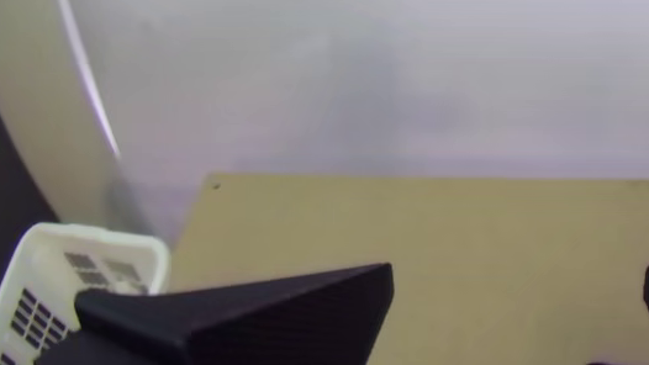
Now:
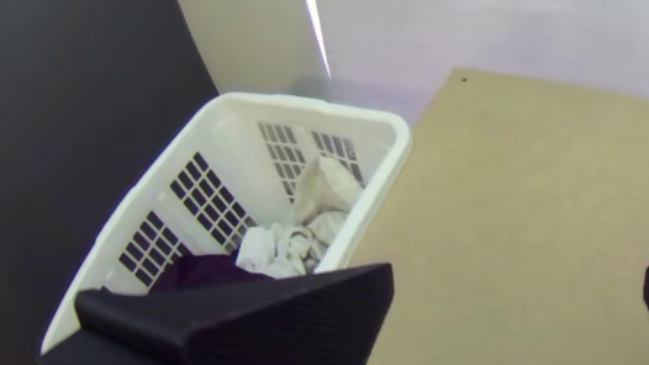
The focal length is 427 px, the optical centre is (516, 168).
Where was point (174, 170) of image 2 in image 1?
[10, 309]
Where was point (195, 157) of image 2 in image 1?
[23, 292]
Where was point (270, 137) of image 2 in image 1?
[77, 265]
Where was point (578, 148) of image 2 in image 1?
[315, 250]
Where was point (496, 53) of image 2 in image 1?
[258, 145]
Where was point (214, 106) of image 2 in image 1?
[28, 239]
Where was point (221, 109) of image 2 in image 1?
[33, 241]
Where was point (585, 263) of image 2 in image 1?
out of view
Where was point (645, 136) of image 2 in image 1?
[384, 223]
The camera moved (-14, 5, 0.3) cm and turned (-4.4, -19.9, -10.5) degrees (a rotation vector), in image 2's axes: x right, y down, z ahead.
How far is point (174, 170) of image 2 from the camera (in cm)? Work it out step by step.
Same point in image 1: (10, 309)
Lens distortion: too large to triangulate
Depth ≈ 49.7 cm
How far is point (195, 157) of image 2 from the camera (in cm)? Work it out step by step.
Same point in image 1: (23, 292)
Lens distortion: too large to triangulate
Depth ≈ 53.7 cm
